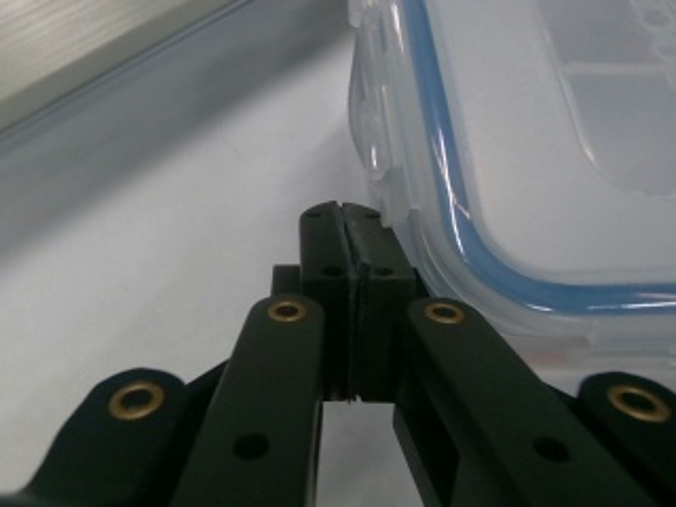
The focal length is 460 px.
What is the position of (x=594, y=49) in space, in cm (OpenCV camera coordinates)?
(10.4, -8.3, 19.3)

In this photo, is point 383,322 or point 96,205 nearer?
point 383,322

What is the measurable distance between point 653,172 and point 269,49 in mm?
148

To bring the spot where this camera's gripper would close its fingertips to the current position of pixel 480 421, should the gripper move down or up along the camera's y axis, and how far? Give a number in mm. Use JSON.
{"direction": "down", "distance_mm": 18}

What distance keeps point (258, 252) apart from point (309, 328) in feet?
0.23

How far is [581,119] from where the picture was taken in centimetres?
17.6

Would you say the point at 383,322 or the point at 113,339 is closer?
the point at 383,322

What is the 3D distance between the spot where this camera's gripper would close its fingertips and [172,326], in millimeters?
55

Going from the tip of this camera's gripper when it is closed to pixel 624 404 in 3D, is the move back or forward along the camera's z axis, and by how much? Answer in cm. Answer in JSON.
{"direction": "back", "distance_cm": 4.8}

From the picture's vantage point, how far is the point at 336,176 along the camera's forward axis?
0.15m

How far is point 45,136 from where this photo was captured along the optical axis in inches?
5.93

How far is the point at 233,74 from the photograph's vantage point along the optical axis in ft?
0.56

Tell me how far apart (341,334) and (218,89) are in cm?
11.9

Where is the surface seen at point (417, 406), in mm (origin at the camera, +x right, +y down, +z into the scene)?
(13, 26, 77)

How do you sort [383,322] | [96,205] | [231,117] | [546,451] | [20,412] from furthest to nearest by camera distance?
[231,117] > [96,205] > [20,412] > [383,322] > [546,451]

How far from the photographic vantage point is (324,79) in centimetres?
17.4

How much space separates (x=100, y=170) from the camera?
0.15 meters

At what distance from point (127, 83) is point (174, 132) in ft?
0.10

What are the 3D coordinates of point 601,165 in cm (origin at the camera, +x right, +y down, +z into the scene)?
(9.3, -3.1, 16.8)

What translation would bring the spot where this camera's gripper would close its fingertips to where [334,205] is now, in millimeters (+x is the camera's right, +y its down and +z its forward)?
(-4, -15, 18)

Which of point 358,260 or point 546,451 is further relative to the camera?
point 358,260

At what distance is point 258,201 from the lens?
0.486 feet

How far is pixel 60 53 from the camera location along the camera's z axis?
0.15 meters

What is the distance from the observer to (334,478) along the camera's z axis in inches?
4.53

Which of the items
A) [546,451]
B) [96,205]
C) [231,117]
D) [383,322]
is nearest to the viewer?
[546,451]

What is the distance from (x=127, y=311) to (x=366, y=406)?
0.237 ft

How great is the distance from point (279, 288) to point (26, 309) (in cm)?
8.4
